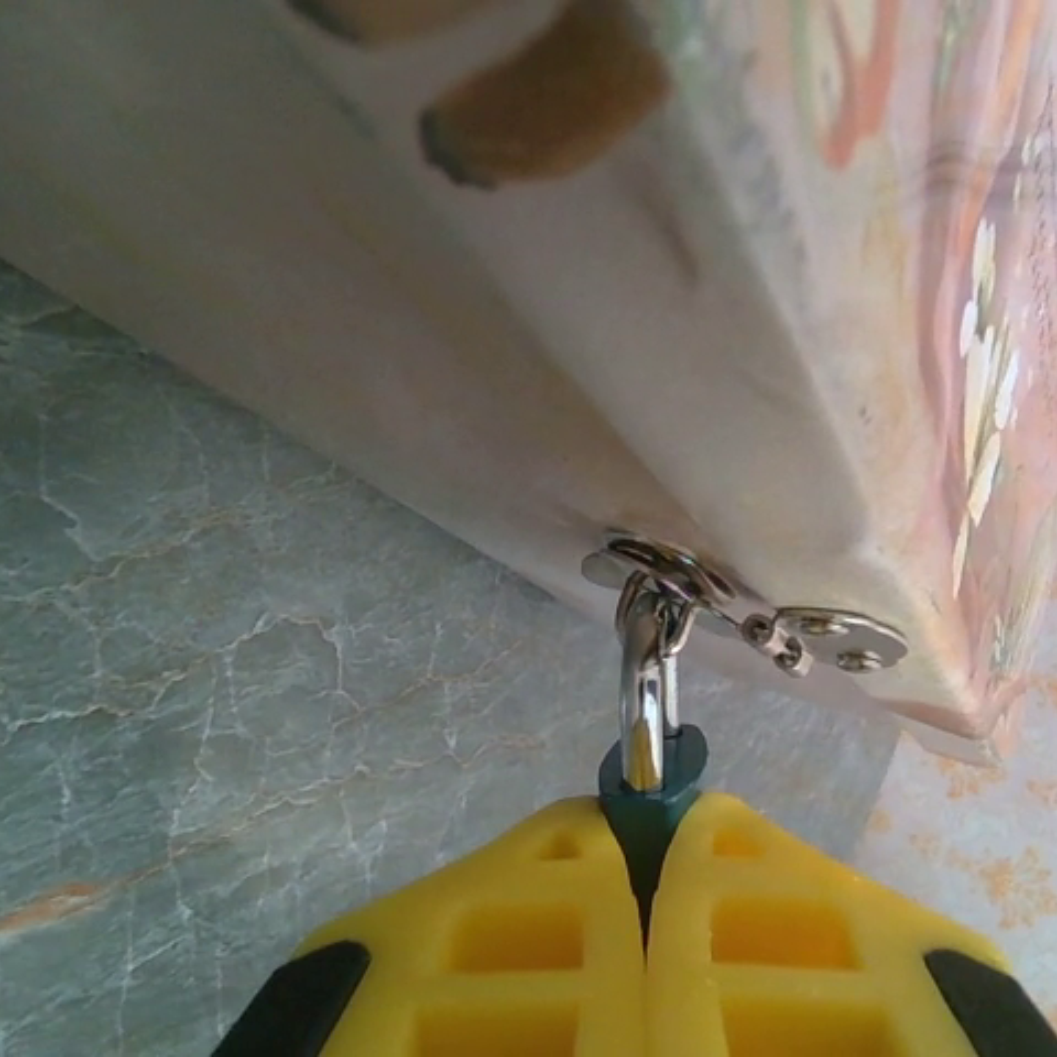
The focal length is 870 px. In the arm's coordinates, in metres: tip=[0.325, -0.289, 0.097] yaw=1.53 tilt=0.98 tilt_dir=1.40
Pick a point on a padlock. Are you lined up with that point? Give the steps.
Padlock: pixel (655, 771)
Going straight down, the gripper lands at: (203, 602)
Offset right in the image ≈ 0.003 m
Offset up in the image ≈ 0.010 m, ignoring height (the point only appears below the landing spot because of the viewpoint)
Image right, in the arm's axes = (cos(yaw), sin(yaw)) = (cos(1.53), sin(1.53)) = (0.041, 0.999)
Image up, in the arm's axes = (-sin(yaw), cos(yaw)) = (-0.999, 0.041)
Move = offset right × image right + offset up × image up = 0.003 × (0.041, 0.999) + 0.010 × (-0.999, 0.041) = (-0.010, 0.003) m
Goal = tip + move = (0.325, -0.289) + (-0.010, 0.003) = (0.315, -0.286) m
Length of the move = √((-0.010)² + 0.003²) = 0.010 m
Lined up (within 0.02 m)? 0.010 < 0.02, so yes
